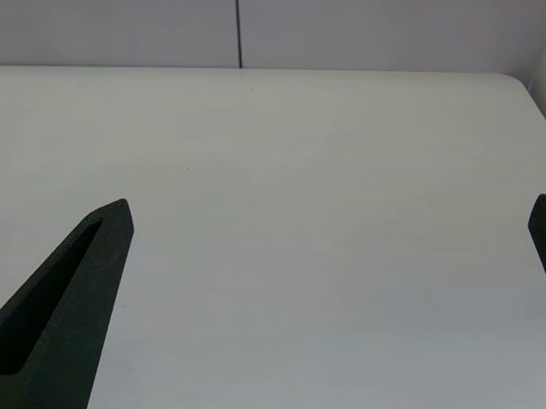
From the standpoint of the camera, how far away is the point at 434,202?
1.594 ft

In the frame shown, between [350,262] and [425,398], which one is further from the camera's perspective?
[350,262]

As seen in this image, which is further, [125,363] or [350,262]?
[350,262]

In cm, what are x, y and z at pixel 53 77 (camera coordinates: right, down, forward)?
(-29.7, -17.2, 71.2)

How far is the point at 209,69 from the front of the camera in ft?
2.342

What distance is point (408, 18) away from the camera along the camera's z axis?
25.14 inches

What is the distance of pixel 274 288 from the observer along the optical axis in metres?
0.402

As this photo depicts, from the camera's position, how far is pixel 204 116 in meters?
0.623

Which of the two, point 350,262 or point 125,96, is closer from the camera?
point 350,262

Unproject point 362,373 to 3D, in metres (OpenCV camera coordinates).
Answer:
(0.060, 0.114, 0.339)

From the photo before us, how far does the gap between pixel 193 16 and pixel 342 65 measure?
0.199 m

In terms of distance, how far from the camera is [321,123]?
0.606 m

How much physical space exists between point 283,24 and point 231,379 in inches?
18.26

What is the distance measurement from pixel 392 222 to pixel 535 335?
0.497ft

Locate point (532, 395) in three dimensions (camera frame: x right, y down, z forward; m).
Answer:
(0.169, 0.124, 0.324)

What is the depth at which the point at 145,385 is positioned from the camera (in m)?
0.336

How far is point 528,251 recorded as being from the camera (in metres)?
0.430

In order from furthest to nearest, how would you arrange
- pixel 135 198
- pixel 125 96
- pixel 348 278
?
1. pixel 125 96
2. pixel 135 198
3. pixel 348 278

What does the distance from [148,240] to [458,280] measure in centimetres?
26.1

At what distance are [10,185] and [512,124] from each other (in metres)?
0.549

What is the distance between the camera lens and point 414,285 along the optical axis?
1.317ft

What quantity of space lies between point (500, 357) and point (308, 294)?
0.470ft

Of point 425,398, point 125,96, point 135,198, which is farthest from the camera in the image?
point 125,96
